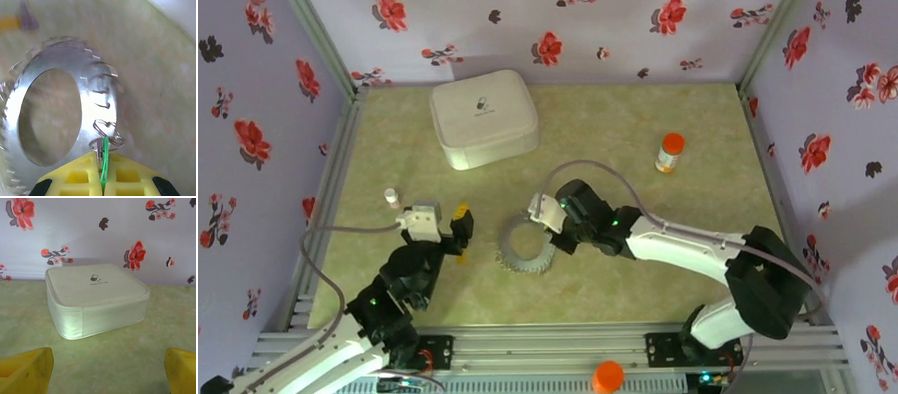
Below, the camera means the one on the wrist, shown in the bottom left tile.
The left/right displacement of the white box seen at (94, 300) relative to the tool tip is 3.3 cm left.
